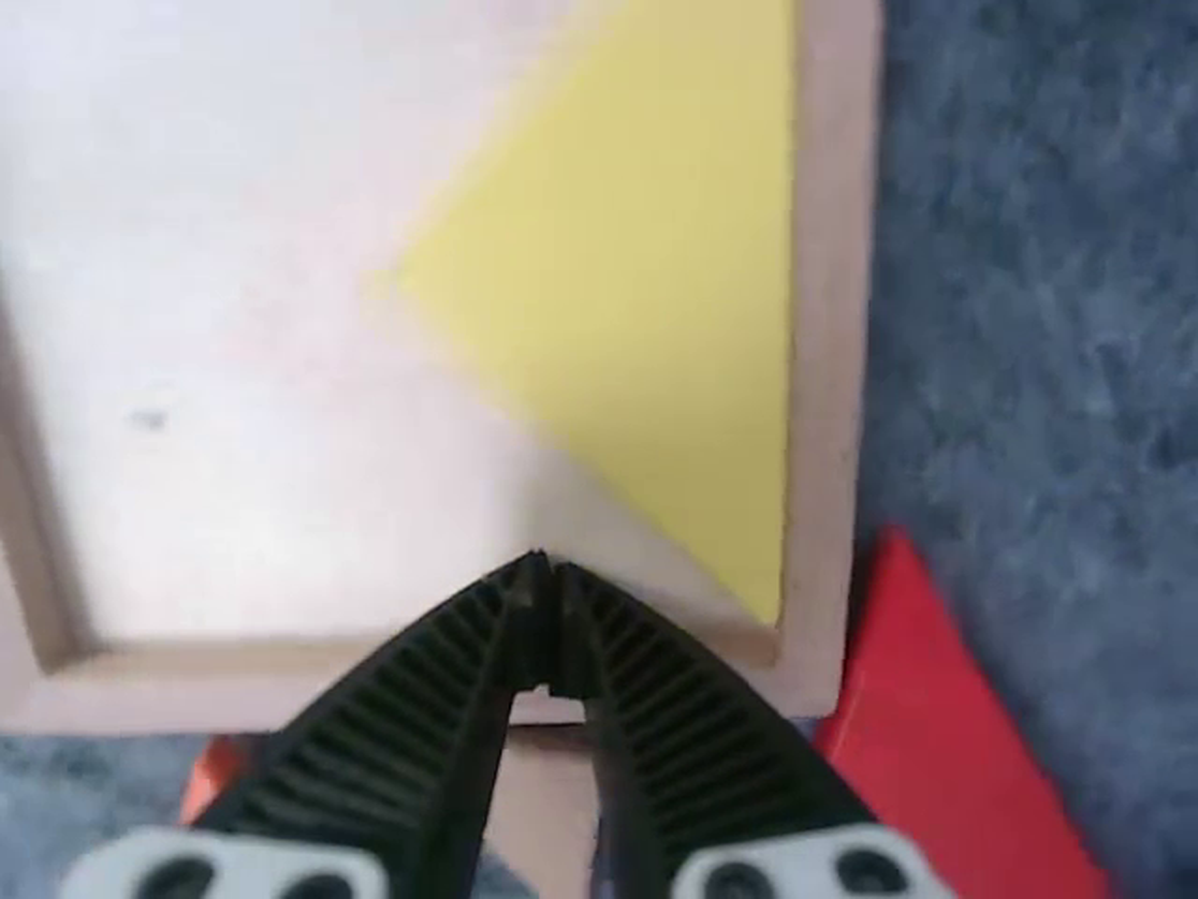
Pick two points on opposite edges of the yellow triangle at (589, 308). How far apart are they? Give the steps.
True size: about 4.7 cm
Opposite edges: (419, 306), (790, 311)
Size in the image = sqrt((790 - 419)^2 + (311 - 306)^2) = 371 px
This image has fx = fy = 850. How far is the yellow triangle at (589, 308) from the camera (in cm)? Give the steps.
Distance from the camera = focal length * true size / size in the image = 850 * 4.7 / 371 = 10.8 cm
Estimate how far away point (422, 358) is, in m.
0.111
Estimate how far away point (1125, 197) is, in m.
0.100
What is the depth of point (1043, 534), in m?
0.116
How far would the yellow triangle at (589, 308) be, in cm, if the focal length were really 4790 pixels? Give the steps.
Distance from the camera = focal length * true size / size in the image = 4790 * 4.7 / 371 = 60.7 cm
